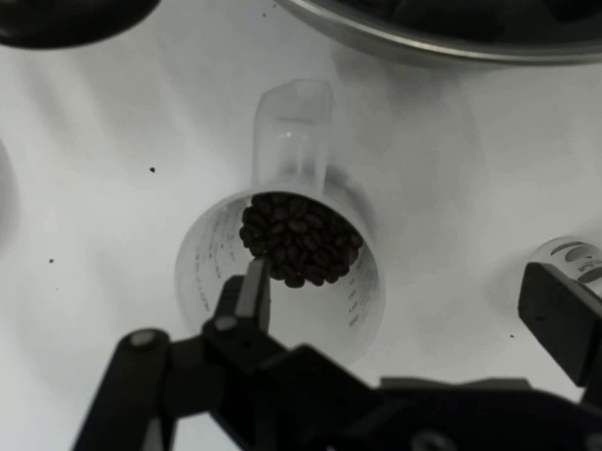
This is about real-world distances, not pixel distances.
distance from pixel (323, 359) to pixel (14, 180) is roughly 25.7 cm
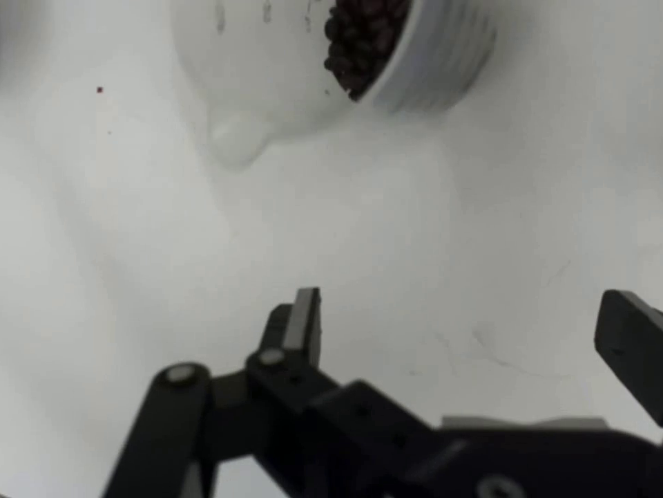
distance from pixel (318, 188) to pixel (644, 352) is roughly 14.7 cm
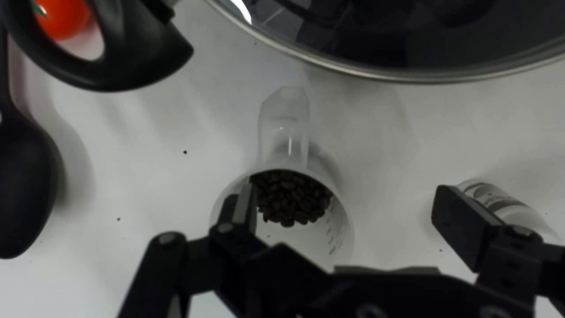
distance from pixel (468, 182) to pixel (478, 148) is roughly 2.6 cm
